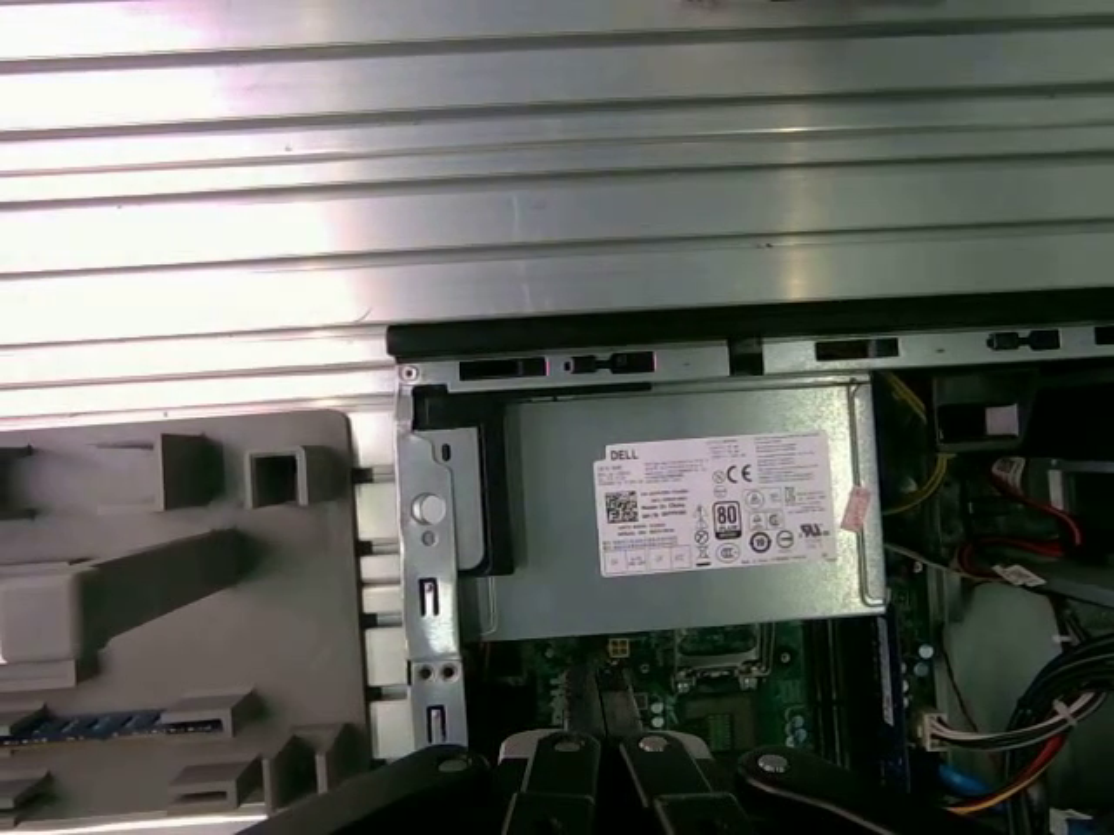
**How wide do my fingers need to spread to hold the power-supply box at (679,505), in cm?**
approximately 7.8cm

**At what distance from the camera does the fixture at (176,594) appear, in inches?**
approximately 12.2in

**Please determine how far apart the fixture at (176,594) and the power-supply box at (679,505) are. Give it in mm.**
approximately 234mm

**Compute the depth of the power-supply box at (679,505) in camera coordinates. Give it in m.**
approximately 0.223m

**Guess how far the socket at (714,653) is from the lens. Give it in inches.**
approximately 14.2in

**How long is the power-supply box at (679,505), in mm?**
approximately 115mm

